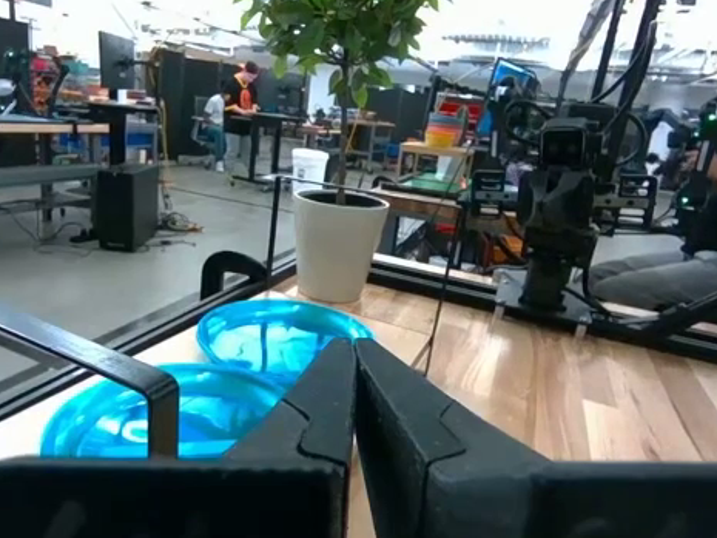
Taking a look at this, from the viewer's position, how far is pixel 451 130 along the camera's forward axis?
2.10 m

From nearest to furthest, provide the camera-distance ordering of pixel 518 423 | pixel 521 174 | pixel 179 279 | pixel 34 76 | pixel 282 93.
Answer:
pixel 518 423 < pixel 521 174 < pixel 179 279 < pixel 34 76 < pixel 282 93

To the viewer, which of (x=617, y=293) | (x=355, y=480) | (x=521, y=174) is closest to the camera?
(x=355, y=480)

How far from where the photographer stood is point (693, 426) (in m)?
0.51

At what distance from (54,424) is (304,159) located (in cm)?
554.7

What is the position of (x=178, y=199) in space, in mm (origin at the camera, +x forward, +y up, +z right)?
(4913, 704, -1833)

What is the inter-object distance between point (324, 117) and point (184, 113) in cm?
158.4

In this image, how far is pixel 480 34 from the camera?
13.705 feet

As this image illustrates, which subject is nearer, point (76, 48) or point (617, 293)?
point (617, 293)

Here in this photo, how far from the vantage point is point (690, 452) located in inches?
18.19

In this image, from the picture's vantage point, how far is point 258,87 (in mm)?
5450

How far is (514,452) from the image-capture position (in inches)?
2.45

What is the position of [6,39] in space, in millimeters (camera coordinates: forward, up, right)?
(3498, 1730, -2639)

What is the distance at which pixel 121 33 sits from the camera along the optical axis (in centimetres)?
426.8

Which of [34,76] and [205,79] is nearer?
[34,76]

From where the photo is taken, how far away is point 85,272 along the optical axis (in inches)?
118.74

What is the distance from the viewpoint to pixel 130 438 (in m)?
0.29

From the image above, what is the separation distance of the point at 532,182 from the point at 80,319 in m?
2.45

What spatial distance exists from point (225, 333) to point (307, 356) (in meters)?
0.08

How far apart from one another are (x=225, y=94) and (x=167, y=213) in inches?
74.86

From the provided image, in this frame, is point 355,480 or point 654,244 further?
point 654,244

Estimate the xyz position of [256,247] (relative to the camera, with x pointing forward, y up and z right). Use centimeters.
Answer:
(381.1, 16.7, -79.4)

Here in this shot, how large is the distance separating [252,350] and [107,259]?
3285 millimetres
